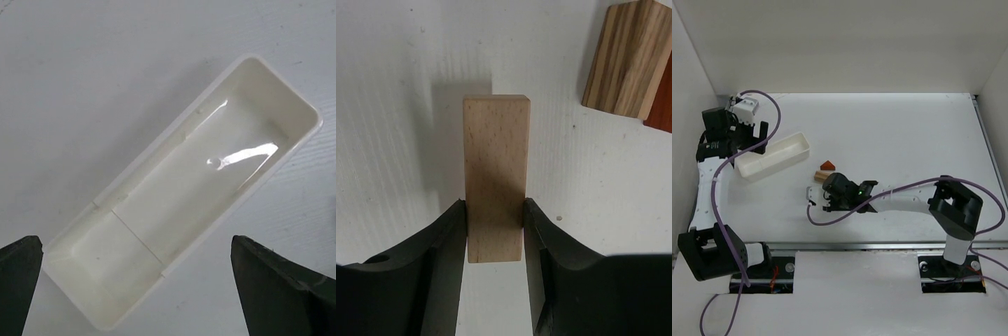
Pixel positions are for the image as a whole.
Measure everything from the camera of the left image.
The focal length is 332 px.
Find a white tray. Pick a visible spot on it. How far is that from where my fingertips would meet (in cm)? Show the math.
Where the fingertips would meet: at (133, 243), depth ≈ 14.9 cm
White tray: at (279, 85), depth ≈ 29.8 cm
Forward = object depth − fingertip depth = 29.8 − 14.9 = 14.9 cm
Right of the fingertips ≈ 12.7 cm
Down from the fingertips ≈ -12.7 cm
Total distance = √(forward² + right² + down²) = √(14.9² + 12.7² + (-12.7)²) = 23.3 cm
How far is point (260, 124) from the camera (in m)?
0.349
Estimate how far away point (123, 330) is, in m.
0.354
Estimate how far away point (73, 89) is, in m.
0.378
